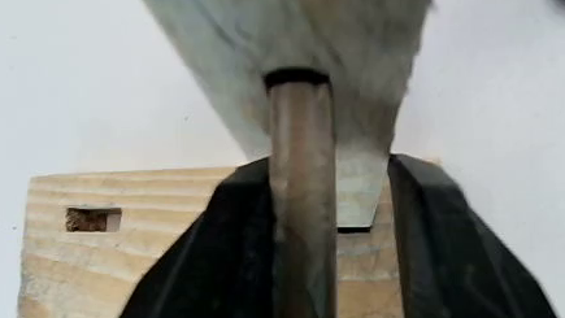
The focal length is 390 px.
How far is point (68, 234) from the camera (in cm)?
17.6
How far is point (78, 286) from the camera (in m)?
0.169
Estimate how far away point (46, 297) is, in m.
0.172
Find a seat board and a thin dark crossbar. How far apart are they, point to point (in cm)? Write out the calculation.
Seat board: pixel (72, 287), depth ≈ 17.0 cm
Thin dark crossbar: pixel (301, 213), depth ≈ 7.3 cm
Offset in the image plane ≈ 11.9 cm
Depth offset = 17.0 − 7.3 = 9.7 cm
Straight-line distance = √(offset in the image plane² + depth offset²) = √(11.9² + 9.7²) = 15.4 cm
